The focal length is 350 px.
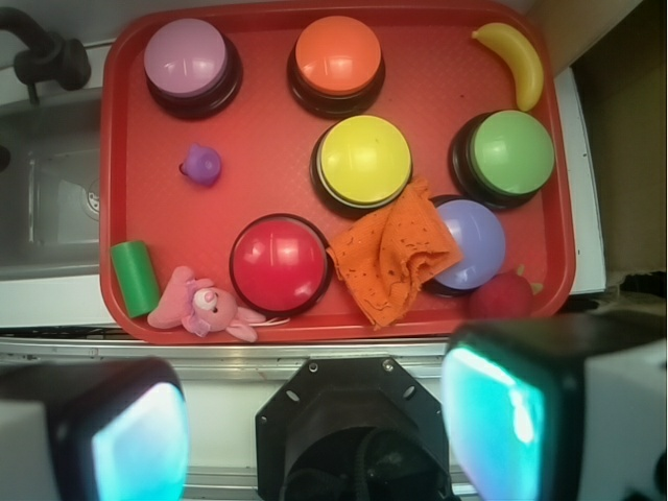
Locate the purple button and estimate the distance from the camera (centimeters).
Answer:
(185, 60), 27.8 centimeters

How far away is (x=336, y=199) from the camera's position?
0.934 ft

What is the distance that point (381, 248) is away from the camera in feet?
0.879

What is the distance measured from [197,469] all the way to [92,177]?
0.275 m

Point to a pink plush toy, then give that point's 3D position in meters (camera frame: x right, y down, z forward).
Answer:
[198, 309], at (-0.092, 0.042, 0.266)

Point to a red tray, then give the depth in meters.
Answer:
[261,114], 0.306 meters

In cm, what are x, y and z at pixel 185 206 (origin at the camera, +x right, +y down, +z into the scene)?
(-11.5, -4.3, 29.9)

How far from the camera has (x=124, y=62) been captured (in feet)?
0.995

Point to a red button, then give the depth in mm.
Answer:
(279, 262), 265 mm

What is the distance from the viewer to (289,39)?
0.312 metres

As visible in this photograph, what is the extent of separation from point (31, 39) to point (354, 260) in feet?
1.065

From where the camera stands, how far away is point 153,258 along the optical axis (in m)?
0.295

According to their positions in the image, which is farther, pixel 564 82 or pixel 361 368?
pixel 564 82

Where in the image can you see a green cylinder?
(134, 278)

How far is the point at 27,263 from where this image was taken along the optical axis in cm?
29.9

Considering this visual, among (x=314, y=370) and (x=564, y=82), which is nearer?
(x=314, y=370)

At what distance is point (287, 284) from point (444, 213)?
0.442 feet

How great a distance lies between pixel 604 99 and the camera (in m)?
0.303

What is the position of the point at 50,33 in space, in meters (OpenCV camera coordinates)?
(-0.233, -0.194, 0.269)

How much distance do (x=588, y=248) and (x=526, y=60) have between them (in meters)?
0.184

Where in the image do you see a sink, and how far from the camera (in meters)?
[47, 198], 0.306 meters

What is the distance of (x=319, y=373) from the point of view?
27.0 centimetres
